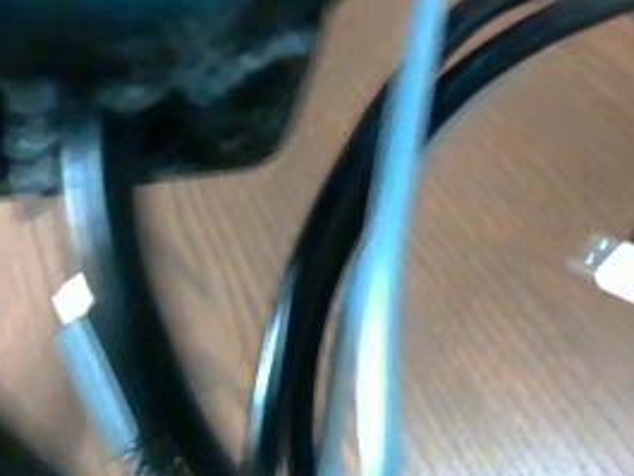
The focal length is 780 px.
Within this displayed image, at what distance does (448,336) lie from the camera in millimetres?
263

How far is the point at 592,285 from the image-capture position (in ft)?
0.771

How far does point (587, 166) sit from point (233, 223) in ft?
0.555

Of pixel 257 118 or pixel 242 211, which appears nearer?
pixel 257 118

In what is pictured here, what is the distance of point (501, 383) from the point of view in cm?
24.3

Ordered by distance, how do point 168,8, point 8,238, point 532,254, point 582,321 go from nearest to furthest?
point 168,8, point 582,321, point 532,254, point 8,238

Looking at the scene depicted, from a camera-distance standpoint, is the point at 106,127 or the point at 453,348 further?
the point at 453,348

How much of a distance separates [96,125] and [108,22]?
11mm

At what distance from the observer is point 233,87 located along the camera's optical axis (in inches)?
1.92

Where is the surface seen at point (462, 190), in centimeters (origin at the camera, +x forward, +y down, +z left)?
(28.2, -1.8, -5.4)

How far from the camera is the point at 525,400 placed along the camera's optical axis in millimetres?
236

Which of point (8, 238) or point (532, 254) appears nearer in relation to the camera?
point (532, 254)

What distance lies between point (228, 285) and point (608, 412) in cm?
18.1

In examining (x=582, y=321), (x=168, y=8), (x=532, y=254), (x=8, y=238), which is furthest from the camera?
(x=8, y=238)

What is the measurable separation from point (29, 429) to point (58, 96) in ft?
1.314

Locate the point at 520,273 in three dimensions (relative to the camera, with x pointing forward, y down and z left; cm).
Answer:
(25.4, 1.2, -6.8)

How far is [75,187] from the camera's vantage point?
0.051 meters

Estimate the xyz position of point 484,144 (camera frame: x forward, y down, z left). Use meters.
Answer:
(0.283, -0.034, -0.062)

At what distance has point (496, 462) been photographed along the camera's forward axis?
235 mm

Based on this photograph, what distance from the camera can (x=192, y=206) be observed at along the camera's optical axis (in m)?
0.385

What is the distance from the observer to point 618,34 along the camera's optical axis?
0.262m

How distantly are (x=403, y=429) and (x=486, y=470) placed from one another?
0.036 metres

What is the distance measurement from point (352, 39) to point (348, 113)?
3.9 cm
